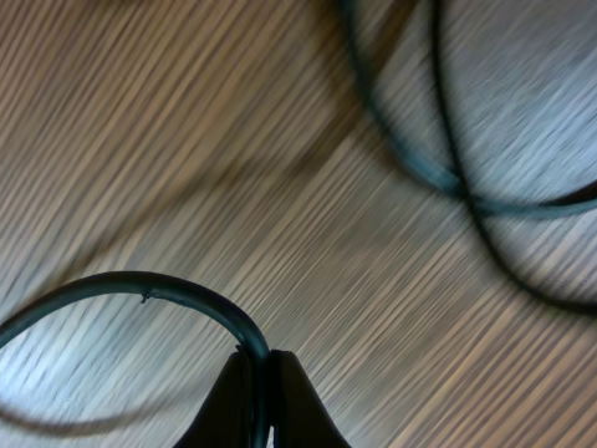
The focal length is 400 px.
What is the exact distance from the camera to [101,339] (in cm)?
13.3

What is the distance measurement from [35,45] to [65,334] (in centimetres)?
9.2

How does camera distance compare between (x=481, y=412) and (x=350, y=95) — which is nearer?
(x=350, y=95)

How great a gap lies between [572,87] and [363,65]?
7.3cm

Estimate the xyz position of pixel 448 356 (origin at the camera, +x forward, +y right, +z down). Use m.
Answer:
(0.156, 0.056, 0.050)

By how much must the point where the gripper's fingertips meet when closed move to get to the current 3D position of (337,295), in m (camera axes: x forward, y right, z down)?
(0.049, 0.022, -0.010)

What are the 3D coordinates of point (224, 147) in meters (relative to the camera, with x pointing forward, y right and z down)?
(0.126, -0.024, -0.024)

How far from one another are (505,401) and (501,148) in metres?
0.10

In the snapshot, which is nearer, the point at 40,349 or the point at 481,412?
the point at 40,349

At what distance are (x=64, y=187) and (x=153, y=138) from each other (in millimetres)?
32

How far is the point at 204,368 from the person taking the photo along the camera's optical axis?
0.14m

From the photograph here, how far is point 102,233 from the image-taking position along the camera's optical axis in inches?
4.93

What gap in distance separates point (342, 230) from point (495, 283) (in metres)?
0.06

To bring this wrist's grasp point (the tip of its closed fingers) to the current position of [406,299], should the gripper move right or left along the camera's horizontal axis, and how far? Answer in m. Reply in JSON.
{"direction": "right", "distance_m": 0.046}

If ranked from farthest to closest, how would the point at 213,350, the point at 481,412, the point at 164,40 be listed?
the point at 481,412 → the point at 213,350 → the point at 164,40

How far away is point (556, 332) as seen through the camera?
16.2 centimetres

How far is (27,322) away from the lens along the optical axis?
126 mm

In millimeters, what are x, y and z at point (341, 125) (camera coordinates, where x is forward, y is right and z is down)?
(131, 13, -32)

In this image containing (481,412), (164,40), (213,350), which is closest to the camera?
(164,40)

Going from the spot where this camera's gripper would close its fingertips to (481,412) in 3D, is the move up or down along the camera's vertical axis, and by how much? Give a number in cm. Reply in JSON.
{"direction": "down", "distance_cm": 4.0}

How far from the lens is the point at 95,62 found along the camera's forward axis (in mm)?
115

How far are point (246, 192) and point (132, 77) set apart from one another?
0.161 feet

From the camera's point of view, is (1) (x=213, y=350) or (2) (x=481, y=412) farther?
(2) (x=481, y=412)

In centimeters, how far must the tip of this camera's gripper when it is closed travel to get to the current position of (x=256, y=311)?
4.6

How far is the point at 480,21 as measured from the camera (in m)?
0.13

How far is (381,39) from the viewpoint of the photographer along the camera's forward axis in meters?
0.13

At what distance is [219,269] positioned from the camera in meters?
0.13
